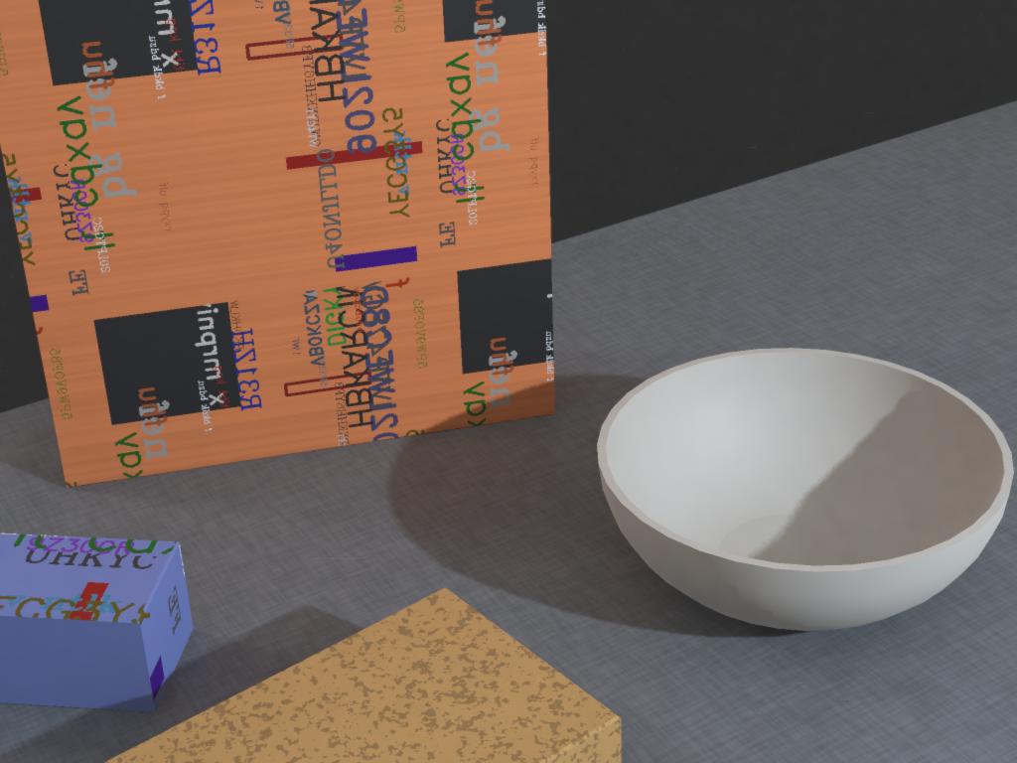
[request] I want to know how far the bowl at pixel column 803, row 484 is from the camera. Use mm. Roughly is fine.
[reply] 648 mm
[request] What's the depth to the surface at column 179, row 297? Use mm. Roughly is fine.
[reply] 647 mm
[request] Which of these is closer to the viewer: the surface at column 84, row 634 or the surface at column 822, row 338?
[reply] The surface at column 84, row 634
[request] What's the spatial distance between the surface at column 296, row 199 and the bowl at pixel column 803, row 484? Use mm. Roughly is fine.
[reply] 213 mm
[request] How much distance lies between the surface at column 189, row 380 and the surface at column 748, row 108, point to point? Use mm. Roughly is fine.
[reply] 2175 mm
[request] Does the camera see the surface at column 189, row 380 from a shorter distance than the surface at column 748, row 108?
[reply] Yep
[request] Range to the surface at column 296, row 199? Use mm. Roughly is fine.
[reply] 639 mm
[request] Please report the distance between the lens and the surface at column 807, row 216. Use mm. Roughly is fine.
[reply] 863 mm
